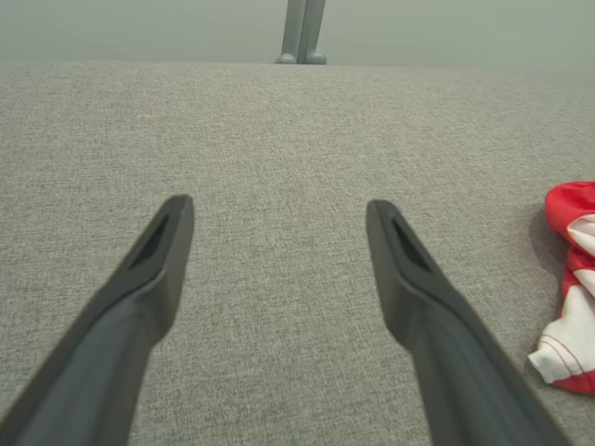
[request] Give an estimate of the distance between the surface at (586, 99) and the surface at (488, 4). (in centimetres)
[reply] A straight line from the surface at (586, 99) to the surface at (488, 4) would be 39.7 centimetres long.
[request] Compare the depth of the surface at (406, 428) and the surface at (255, 22); which is closer to the camera?
[reply] In this photo, of the surface at (406, 428) and the surface at (255, 22), the one closer to the camera is the surface at (406, 428).
[request] farther from camera: the surface at (453, 36) or the surface at (586, 99)?
[reply] Ranking the surface at (453, 36) and the surface at (586, 99) by depth, the farther comes out as the surface at (453, 36).
[request] how far away is the surface at (513, 120) from the surface at (406, 428)
(in centimetres)
[reply] The 3D distance between the surface at (406, 428) and the surface at (513, 120) comes to 29.9 centimetres.
[request] closer to camera: the surface at (136, 221) or the surface at (488, 4)?
[reply] Of the surface at (136, 221) and the surface at (488, 4), the lower depth value goes to the surface at (136, 221).
